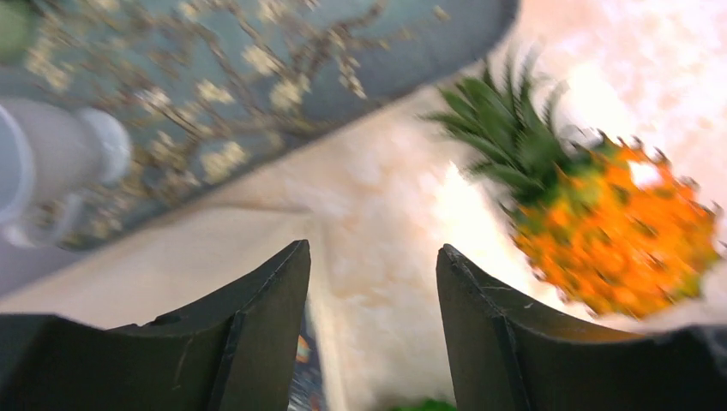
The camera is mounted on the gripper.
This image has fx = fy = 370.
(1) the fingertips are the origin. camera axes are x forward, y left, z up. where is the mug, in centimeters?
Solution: (10.9, 21.5, 5.9)
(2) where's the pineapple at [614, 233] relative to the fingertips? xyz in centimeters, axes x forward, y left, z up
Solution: (4.5, -13.0, 0.5)
